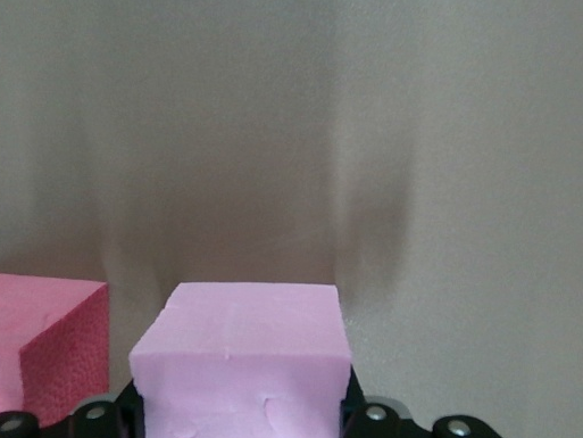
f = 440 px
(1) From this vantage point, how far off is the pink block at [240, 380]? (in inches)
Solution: The pink block at [240, 380] sits about 4.7 in away.
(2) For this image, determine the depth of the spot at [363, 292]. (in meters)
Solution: It's 0.175 m away.
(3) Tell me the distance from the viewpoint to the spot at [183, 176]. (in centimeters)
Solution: That's 16.7 cm.
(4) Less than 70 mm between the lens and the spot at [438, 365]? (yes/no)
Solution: no
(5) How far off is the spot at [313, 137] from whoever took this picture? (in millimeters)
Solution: The camera is 164 mm from the spot at [313, 137].
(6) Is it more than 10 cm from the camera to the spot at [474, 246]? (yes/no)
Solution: yes
